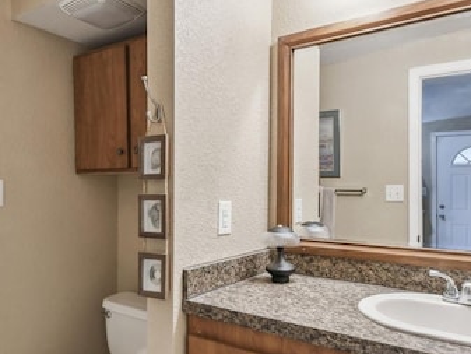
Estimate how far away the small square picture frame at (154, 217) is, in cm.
128.2
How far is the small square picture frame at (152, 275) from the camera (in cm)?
127.6
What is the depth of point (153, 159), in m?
1.275
